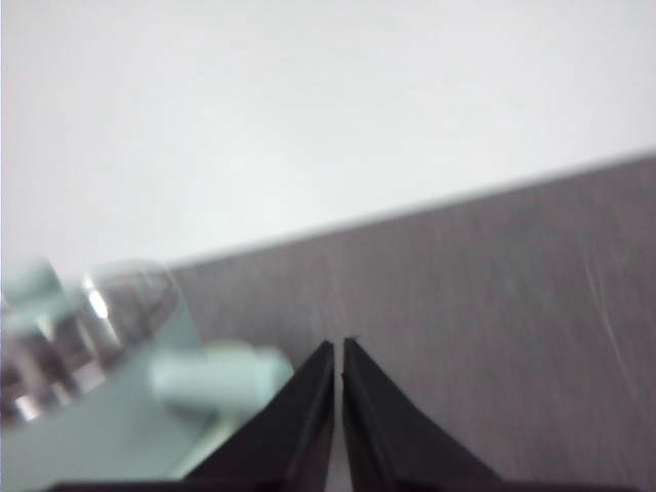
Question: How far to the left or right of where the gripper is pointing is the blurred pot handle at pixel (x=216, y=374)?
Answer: Just about 6.7 cm left.

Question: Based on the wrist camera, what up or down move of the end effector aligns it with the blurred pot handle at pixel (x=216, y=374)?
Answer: Estimate: 8.8 cm down.

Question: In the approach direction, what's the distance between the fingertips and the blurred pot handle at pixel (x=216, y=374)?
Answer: Looks like 10.8 cm.

